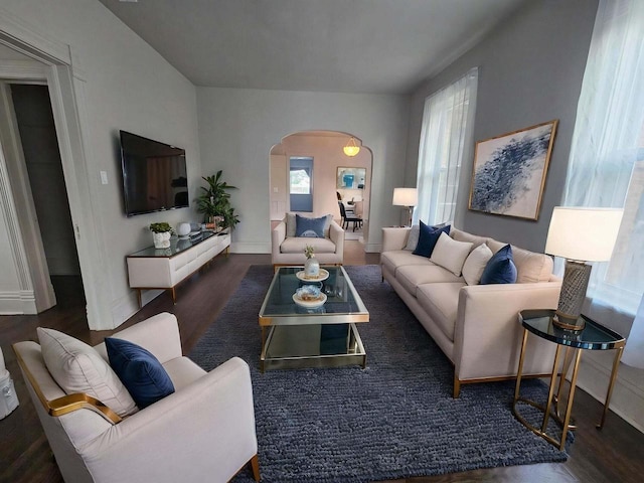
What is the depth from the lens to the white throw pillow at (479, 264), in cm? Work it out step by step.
Opposite edges: (486, 244), (465, 283)
Real span parallel to the image plane ≈ 37.9 cm
Apparent span = √((486 − 465)² + (283 − 244)²) = 44 px
Focal length ≈ 280 px
Depth = focal length × real span ÷ apparent span = 280 × 37.9 ÷ 44 = 241.2 cm
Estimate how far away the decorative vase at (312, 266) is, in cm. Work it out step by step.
Opposite edges: (313, 256), (312, 276)
Real span parallel to the image plane ≈ 19.8 cm
Apparent span = √((313 − 312)² + (276 − 256)²) = 20 px
Depth = focal length × real span ÷ apparent span = 280 × 19.8 ÷ 20 = 277.2 cm
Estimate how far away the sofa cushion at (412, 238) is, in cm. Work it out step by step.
Opposite edges: (416, 224), (409, 251)
Real span parallel to the image plane ≈ 36.2 cm
Apparent span = √((416 − 409)² + (251 − 224)²) = 28 px
Depth = focal length × real span ÷ apparent span = 280 × 36.2 ÷ 28 = 362.0 cm
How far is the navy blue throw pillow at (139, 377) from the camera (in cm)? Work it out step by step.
Opposite edges: (110, 336), (154, 403)
Real span parallel to the image plane ≈ 29.0 cm
Apparent span = √((154 − 110)² + (403 − 336)²) = 80 px
Depth = focal length × real span ÷ apparent span = 280 × 29.0 ÷ 80 = 101.5 cm
